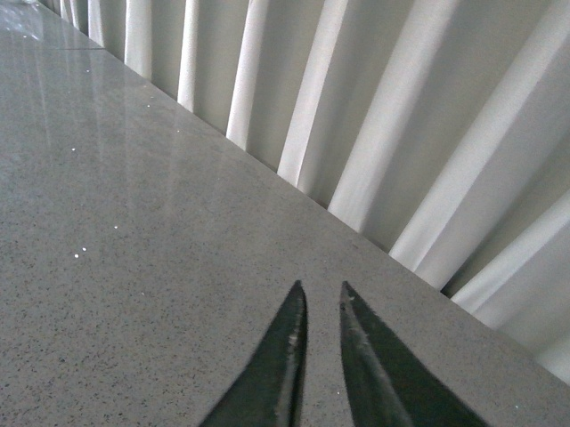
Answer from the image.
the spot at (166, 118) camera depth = 80 centimeters
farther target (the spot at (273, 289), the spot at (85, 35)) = the spot at (85, 35)
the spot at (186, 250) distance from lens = 51 centimeters
